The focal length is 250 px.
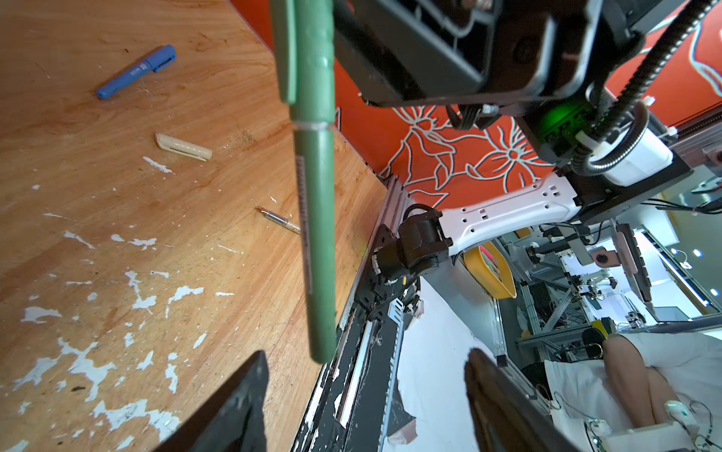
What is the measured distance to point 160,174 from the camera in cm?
28.7

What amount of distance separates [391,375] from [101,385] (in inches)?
13.25

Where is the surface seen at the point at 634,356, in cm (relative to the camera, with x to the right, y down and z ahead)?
(86.0, 42.1, 81.4)

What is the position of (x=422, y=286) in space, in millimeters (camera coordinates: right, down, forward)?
(128, 146, 577)

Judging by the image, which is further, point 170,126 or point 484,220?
point 484,220

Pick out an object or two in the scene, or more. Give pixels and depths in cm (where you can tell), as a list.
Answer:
- tan cap [183, 147]: 31.1 cm
- blue pen [134, 72]: 30.7 cm
- green cap [308, 58]

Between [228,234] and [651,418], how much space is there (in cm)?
118.5

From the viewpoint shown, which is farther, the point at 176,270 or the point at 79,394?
the point at 176,270

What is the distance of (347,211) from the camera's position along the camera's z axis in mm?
505

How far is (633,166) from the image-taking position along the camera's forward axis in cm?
27.1

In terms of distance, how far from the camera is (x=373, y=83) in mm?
103

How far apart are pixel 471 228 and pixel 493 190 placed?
36.5 centimetres

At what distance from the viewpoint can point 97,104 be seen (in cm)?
27.2

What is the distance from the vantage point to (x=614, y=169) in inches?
10.83

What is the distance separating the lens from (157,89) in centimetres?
32.9

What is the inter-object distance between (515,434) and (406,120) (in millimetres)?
651

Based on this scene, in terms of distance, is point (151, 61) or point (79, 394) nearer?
point (79, 394)

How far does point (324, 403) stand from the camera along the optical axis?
12.19 inches
